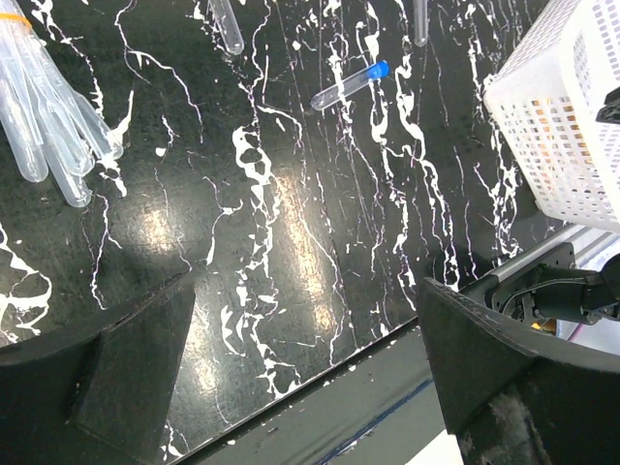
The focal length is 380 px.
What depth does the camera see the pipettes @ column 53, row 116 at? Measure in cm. 19.1 cm
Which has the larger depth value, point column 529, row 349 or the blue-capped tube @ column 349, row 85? the blue-capped tube @ column 349, row 85
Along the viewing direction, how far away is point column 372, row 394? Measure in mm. 335 mm
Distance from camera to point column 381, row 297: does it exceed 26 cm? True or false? true
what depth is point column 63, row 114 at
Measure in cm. 19.4 cm
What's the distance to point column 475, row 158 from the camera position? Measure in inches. 16.3 in
